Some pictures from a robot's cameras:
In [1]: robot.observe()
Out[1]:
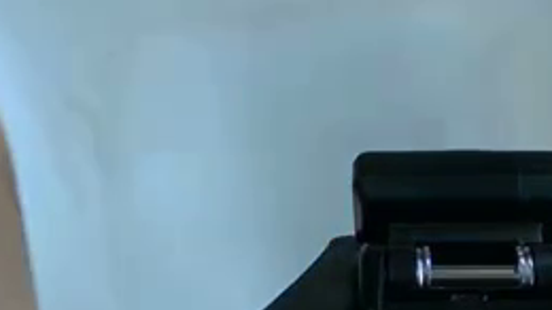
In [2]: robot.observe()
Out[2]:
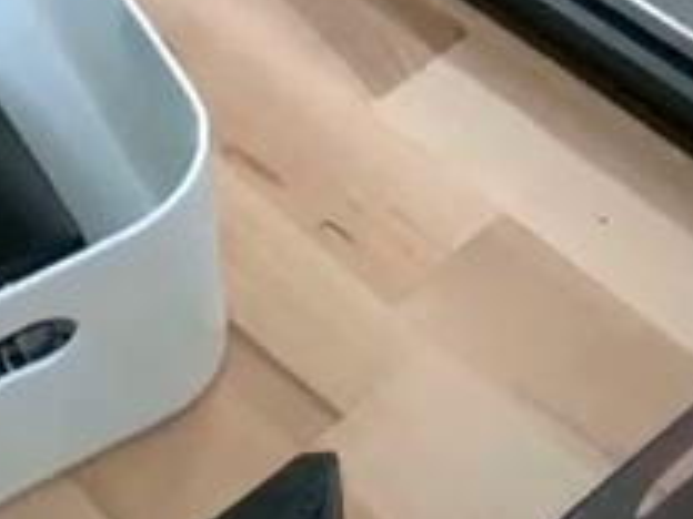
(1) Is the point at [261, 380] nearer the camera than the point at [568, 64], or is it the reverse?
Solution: the point at [261, 380]
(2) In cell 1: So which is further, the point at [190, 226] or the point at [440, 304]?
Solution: the point at [190, 226]
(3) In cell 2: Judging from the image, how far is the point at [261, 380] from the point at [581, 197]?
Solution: 10.2 cm
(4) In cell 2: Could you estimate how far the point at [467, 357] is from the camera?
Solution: 27.4 cm
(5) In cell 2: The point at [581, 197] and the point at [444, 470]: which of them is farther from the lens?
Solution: the point at [581, 197]
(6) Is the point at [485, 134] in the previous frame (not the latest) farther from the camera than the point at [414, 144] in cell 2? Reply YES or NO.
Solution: NO
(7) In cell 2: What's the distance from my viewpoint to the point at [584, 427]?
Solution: 26.0 cm
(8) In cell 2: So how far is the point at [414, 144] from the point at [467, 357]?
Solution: 7.2 cm
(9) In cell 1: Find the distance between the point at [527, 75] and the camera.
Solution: 21.1 cm
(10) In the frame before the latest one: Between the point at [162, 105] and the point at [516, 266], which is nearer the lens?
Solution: the point at [516, 266]
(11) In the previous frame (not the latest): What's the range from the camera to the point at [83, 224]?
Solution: 20.0 cm
